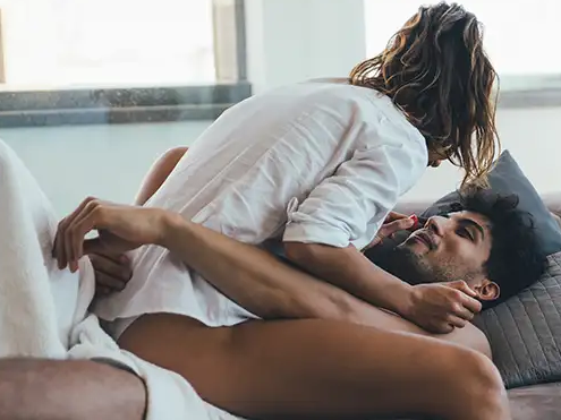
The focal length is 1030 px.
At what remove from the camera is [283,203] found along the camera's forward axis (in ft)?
5.48

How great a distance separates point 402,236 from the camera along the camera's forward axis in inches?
86.1

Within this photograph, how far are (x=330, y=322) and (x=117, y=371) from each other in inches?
14.2

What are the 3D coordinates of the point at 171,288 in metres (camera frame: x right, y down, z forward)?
(-0.17, 0.12, 1.61)

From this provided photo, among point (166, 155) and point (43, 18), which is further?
point (43, 18)

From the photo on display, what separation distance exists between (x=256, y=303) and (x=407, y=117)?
43cm

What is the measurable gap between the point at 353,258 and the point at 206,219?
245 mm

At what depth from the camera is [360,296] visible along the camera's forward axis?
170 centimetres

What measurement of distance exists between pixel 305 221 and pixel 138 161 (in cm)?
133

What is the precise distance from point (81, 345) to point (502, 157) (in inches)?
53.4

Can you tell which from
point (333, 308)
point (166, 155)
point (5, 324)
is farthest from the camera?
point (166, 155)

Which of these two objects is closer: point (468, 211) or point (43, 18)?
point (468, 211)

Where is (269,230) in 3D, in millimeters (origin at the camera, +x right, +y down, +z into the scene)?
(-19, 34, 1688)

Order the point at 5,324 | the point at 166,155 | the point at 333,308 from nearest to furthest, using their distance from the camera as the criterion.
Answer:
the point at 5,324, the point at 333,308, the point at 166,155

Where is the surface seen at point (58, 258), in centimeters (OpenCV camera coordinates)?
(-33, 7, 153)

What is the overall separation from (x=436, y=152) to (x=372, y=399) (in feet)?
1.69

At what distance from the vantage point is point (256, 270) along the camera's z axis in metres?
1.63

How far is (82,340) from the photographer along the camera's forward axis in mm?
1529

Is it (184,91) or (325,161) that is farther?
(184,91)

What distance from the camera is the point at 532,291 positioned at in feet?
7.17

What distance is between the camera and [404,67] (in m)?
1.82

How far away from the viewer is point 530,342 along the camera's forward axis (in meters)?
2.08

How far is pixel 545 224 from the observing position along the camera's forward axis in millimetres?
2328
